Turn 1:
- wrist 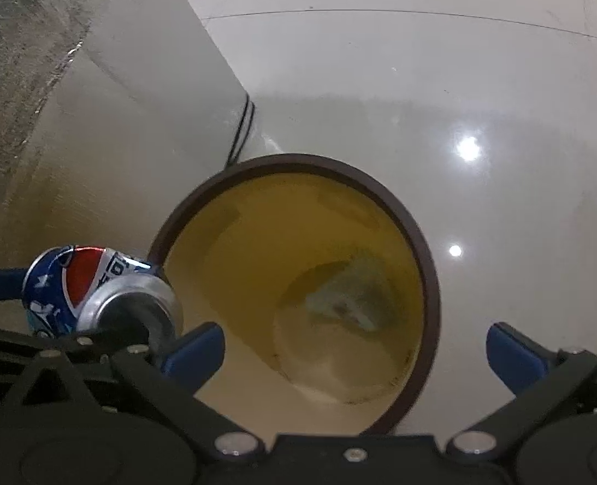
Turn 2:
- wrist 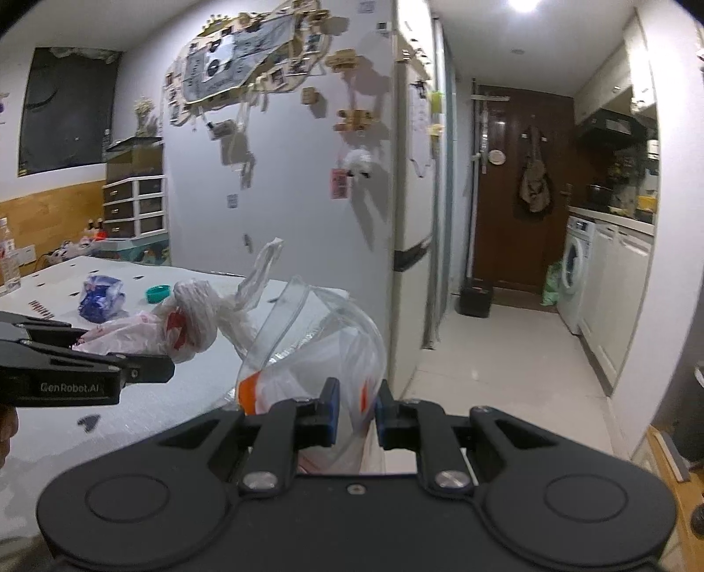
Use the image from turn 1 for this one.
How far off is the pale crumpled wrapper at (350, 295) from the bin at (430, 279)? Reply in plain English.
The distance is about 260 mm.
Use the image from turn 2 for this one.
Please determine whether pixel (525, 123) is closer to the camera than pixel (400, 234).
no
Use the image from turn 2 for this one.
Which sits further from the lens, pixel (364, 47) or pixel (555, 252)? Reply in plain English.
Pixel (555, 252) is farther.
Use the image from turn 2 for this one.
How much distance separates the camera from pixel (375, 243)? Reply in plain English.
It's about 1064 mm away.
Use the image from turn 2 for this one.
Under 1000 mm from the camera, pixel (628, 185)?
no
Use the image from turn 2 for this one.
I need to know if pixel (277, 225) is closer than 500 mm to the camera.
no
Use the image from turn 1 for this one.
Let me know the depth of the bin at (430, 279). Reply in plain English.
Somewhere near 271 mm.
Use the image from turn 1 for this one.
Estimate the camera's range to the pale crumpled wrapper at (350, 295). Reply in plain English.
The pale crumpled wrapper at (350, 295) sits about 526 mm away.
